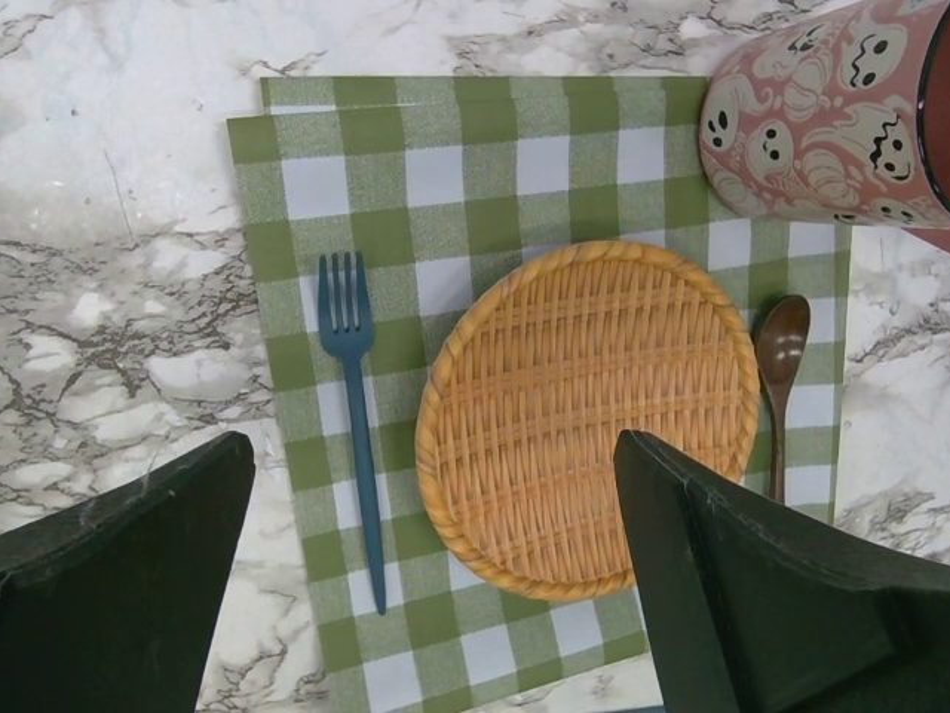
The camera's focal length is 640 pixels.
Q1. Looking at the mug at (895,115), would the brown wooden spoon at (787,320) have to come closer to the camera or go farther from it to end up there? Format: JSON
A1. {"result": "closer"}

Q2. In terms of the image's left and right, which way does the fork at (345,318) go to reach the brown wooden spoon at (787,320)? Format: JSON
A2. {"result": "right"}

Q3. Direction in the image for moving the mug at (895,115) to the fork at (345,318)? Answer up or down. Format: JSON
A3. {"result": "down"}

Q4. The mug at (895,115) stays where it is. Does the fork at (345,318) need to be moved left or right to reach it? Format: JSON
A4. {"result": "right"}

